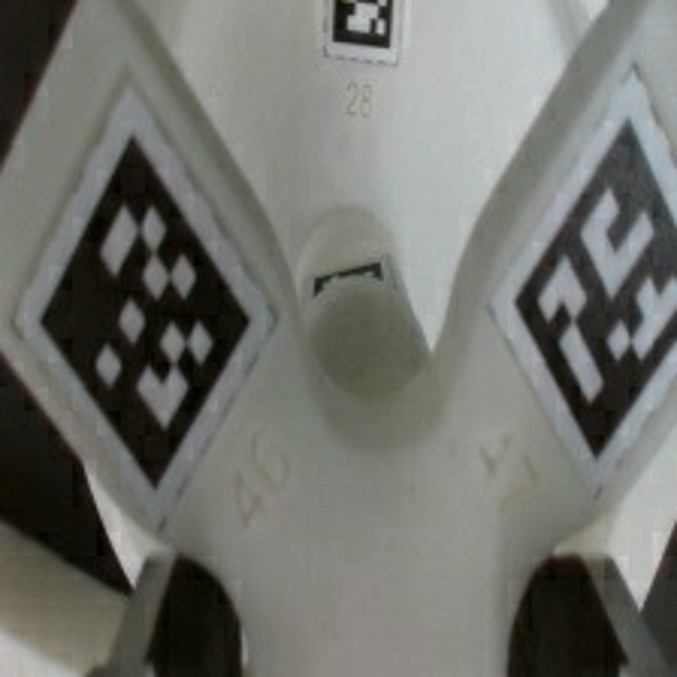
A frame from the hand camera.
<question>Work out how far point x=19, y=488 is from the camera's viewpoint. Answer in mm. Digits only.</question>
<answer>194</answer>
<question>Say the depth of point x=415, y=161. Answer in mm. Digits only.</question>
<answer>172</answer>
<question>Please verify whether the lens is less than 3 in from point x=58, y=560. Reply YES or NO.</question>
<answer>NO</answer>
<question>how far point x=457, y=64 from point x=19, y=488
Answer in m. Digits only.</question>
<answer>0.194</answer>
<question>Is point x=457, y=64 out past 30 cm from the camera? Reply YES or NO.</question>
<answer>NO</answer>
